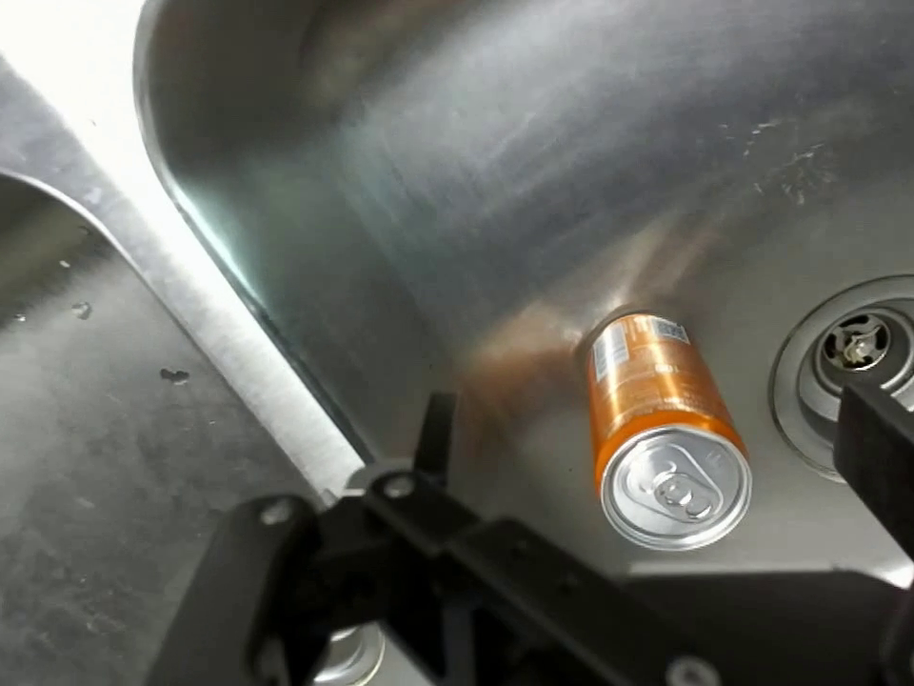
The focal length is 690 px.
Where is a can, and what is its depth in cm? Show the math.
Pixel: (671, 468)
Edges: (594, 448), (728, 414)
Size in pixels = √((728 - 594)² + (448 - 414)²) = 138 px
True size ≈ 5.0 cm
Depth = focal length · true size / size in pixels = 690 · 5.0 / 138 = 25.0 cm
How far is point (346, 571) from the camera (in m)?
0.11
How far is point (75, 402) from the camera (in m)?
0.38
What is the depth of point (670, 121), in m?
0.30
